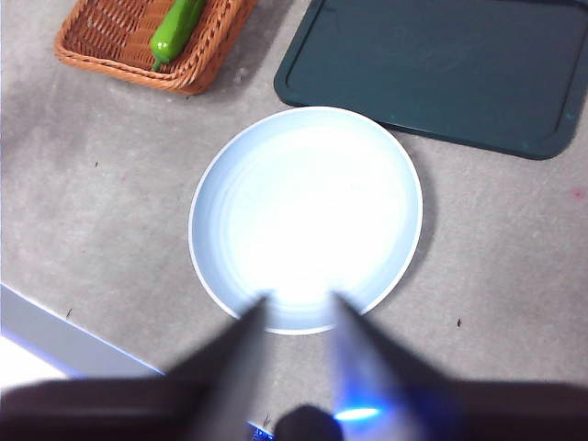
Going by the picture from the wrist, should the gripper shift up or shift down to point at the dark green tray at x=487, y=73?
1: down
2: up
2

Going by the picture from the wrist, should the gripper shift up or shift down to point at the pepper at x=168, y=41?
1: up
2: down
1

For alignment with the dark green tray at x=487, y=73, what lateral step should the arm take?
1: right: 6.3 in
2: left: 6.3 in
1

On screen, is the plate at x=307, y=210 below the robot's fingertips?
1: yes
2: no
2

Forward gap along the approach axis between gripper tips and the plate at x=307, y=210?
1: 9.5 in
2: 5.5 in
1

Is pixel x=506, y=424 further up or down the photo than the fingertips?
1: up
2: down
2

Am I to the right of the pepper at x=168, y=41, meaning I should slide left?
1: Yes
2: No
1

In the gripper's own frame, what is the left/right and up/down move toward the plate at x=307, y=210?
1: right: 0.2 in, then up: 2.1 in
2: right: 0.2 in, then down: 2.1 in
2

